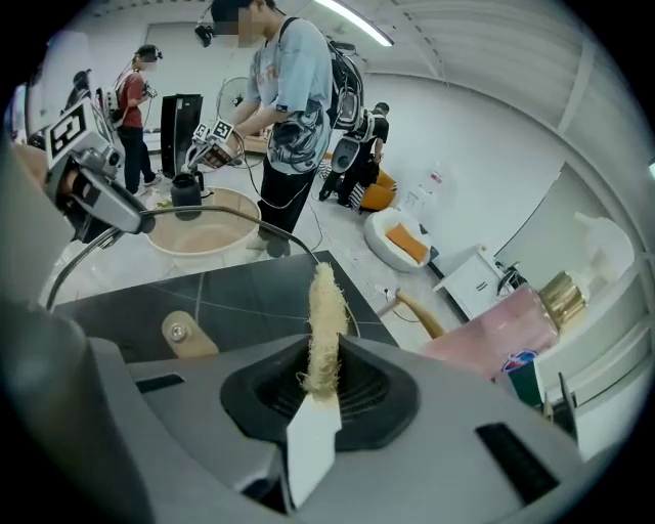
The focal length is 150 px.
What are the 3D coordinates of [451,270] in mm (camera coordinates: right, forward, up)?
(1854, 1937, -160)

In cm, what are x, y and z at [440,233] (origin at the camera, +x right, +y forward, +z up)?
(169.6, 199.9, 39.2)

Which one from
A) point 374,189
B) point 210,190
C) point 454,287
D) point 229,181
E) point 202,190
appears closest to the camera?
point 202,190

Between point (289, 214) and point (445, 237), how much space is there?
7.390 feet

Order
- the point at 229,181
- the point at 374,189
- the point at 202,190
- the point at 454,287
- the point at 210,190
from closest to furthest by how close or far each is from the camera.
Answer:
the point at 202,190, the point at 210,190, the point at 454,287, the point at 229,181, the point at 374,189

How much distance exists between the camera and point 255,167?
2.472 m

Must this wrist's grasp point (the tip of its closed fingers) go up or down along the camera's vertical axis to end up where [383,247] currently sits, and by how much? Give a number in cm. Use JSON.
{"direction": "up", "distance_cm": 20.2}

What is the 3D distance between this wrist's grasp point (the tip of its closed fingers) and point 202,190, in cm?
91.1

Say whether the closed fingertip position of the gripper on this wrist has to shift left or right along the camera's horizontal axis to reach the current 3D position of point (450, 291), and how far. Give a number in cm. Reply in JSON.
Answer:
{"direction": "right", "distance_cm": 155.5}

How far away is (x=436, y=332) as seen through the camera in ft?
1.181

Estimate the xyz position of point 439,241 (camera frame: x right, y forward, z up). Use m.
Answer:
(1.691, 2.026, 0.287)

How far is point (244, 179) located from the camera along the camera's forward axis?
200.4 centimetres

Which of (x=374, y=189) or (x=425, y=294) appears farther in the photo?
(x=374, y=189)

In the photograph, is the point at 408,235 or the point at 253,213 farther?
the point at 408,235

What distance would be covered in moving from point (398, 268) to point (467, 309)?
103.6cm

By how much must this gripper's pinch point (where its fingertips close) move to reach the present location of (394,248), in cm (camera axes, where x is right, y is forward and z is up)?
(78.9, 160.8, 19.1)

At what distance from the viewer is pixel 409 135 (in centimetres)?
204.5

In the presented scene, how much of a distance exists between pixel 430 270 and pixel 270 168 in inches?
95.95

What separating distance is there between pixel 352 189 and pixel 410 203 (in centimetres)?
95.1

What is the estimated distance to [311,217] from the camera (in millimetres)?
1886

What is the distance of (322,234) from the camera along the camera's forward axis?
1712 mm

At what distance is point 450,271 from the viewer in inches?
76.72

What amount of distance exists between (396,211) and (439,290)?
1265mm

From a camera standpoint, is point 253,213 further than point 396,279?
No

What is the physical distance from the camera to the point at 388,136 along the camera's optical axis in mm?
2363

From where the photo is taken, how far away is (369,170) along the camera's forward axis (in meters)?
2.122

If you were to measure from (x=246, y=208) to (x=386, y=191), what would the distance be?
7.572 feet
